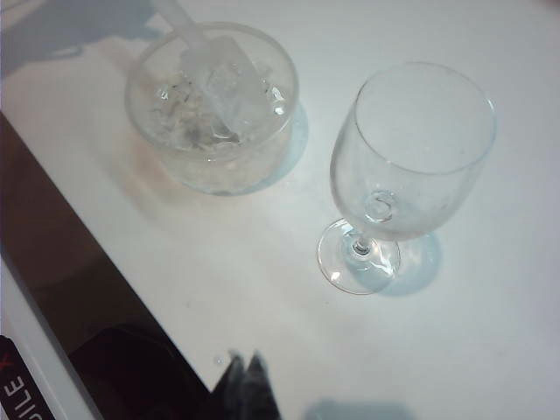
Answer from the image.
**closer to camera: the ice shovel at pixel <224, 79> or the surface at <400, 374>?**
surface at <400, 374>

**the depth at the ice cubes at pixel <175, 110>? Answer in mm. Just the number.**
410

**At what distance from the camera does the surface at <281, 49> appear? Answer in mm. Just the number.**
378

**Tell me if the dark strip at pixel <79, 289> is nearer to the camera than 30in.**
Yep.

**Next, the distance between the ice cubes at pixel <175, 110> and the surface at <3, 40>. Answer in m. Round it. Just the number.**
0.28

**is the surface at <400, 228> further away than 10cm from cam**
Yep.

